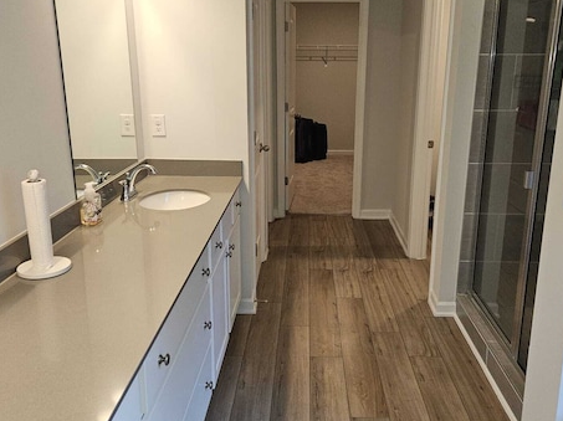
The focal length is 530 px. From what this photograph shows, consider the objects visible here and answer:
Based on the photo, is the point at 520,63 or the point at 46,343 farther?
the point at 520,63

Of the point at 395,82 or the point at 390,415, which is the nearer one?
the point at 390,415

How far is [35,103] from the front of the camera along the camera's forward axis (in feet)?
6.12

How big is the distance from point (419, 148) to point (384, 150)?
40.9 inches

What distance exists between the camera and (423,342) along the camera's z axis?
116 inches

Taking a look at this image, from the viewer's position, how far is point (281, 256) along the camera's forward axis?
4185 mm

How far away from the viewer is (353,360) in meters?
2.76

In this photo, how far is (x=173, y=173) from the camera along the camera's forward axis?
304 cm

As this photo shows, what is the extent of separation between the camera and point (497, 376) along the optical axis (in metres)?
2.52

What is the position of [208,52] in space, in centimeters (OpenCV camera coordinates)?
(-40, -85, 285)

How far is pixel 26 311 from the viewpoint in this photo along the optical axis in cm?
148

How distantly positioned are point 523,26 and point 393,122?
2282 mm

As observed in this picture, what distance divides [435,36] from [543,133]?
155cm

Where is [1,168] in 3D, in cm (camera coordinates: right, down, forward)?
(-86, -13, 165)

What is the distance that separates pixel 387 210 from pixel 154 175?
9.09 feet

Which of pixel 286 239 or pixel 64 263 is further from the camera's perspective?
pixel 286 239

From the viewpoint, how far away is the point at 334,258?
414 cm

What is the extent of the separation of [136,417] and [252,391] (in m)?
1.31

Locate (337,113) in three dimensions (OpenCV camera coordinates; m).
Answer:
(0.90, -1.56, 8.44)

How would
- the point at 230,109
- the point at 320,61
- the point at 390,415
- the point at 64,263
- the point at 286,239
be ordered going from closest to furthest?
the point at 64,263, the point at 390,415, the point at 230,109, the point at 286,239, the point at 320,61

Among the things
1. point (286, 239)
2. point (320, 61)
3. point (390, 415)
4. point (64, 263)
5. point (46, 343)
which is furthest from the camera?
point (320, 61)

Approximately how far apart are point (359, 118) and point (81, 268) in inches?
140

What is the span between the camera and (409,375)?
104 inches
